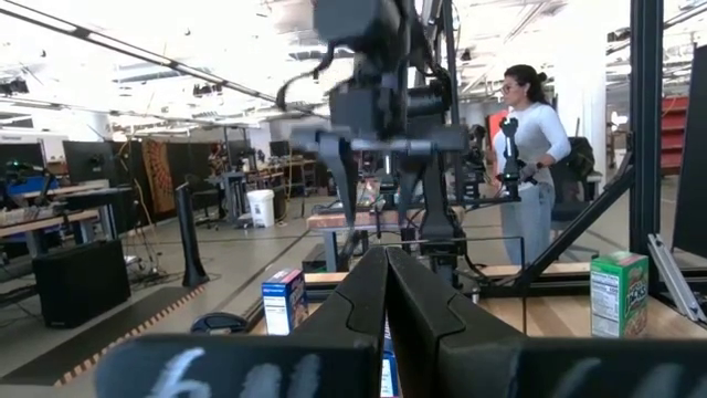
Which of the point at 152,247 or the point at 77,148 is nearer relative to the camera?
the point at 77,148

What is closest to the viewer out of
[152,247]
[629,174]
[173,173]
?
[629,174]

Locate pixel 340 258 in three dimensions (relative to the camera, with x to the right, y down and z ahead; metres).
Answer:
(-0.083, 0.308, 1.975)

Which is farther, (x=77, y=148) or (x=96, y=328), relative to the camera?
(x=77, y=148)

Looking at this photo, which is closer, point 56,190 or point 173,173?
point 56,190

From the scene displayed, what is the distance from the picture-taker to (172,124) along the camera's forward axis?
5.27 metres

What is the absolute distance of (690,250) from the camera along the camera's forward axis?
9.930 ft

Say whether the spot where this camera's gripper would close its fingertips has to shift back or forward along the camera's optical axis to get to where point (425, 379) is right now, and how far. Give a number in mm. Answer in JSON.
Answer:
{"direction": "back", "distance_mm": 42}

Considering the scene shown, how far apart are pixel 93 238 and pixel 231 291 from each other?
155.1cm

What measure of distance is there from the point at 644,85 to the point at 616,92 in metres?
4.99

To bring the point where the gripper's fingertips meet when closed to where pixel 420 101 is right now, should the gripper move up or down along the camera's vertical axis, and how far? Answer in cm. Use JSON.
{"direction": "up", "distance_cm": 18.0}

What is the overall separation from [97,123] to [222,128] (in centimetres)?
164.8

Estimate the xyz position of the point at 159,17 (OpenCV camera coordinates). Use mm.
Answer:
(-2139, -2016, 3859)

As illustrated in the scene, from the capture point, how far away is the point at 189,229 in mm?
3519

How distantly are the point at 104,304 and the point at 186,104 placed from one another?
10.670 feet

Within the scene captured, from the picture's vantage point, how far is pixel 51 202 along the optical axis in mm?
3286

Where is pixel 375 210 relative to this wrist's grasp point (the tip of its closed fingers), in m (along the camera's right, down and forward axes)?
(0.088, 0.024, 1.732)

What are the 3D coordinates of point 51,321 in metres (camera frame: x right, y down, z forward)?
(-2.406, 0.940, 2.795)

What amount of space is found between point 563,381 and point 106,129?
20.350 feet

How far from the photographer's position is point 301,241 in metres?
4.73

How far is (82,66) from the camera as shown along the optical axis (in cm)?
468.6

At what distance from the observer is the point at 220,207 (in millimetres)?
5716

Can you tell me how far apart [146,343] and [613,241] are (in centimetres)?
421.5

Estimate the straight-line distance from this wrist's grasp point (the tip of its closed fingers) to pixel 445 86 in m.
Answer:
0.52

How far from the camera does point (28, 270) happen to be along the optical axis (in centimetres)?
339.1

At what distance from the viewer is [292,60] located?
5.21 metres

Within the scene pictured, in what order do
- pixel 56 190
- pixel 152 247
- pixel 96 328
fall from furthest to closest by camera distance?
pixel 152 247 > pixel 56 190 > pixel 96 328
